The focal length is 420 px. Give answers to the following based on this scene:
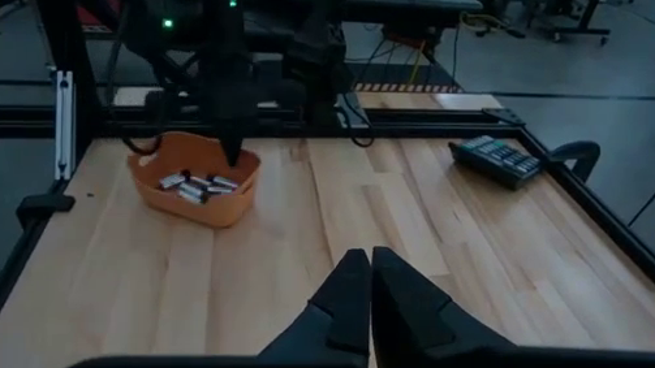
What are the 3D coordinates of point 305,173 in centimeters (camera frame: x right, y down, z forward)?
(-3.3, -1.5, 63.2)

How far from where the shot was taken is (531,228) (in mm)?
580

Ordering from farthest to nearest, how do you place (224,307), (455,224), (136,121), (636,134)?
(636,134) > (136,121) > (455,224) > (224,307)

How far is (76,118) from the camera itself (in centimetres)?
59.7

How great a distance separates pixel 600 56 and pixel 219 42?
4438 mm

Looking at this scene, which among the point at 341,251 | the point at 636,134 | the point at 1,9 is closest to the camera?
the point at 341,251

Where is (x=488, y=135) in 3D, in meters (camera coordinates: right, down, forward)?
(0.288, -0.086, 0.769)

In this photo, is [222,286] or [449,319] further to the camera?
[222,286]

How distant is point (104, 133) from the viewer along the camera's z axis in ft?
2.153

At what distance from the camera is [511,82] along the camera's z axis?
3.236 m

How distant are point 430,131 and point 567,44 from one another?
415.5 centimetres

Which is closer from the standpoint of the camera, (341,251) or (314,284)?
(314,284)

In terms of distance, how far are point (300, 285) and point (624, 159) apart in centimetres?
272.7

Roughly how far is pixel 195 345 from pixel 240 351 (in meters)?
0.042

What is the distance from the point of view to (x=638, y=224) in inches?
79.77

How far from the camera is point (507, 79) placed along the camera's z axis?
3277mm

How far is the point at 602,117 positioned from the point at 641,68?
4.355 ft

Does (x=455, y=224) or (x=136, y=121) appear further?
(x=136, y=121)

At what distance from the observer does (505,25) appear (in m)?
4.276

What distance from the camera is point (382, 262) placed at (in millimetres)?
96

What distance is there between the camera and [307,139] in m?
0.711

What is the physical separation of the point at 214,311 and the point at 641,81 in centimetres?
419.2

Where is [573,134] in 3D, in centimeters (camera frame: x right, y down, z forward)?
(154.9, -31.0, 270.3)
